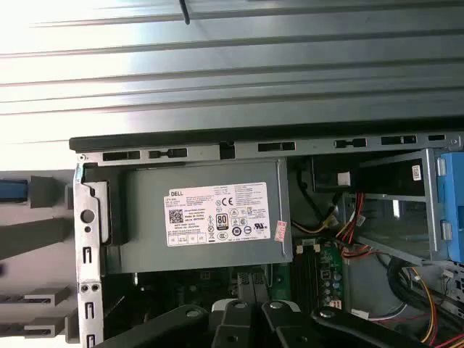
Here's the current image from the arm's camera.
the power-supply box located at (x=204, y=213) real width: 7.8 centimetres
est. length of the power-supply box located at (x=204, y=213): 12.1 centimetres
range the power-supply box located at (x=204, y=213) to the tray located at (x=453, y=210): 18.4 centimetres
the tray located at (x=453, y=210) depth (from camera): 20.9 centimetres
